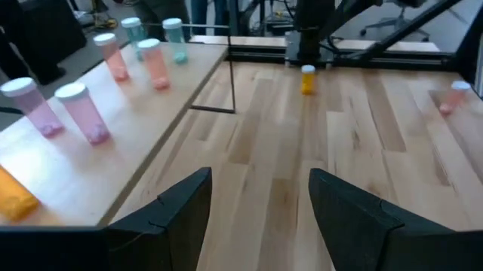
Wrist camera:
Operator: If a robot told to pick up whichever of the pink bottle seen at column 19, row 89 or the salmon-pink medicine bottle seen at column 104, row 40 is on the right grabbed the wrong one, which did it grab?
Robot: the pink bottle
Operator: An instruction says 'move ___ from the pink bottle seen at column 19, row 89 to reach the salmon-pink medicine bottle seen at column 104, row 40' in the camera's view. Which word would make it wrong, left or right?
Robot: left
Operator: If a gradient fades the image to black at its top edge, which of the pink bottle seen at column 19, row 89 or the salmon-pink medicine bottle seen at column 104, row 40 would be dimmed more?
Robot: the salmon-pink medicine bottle
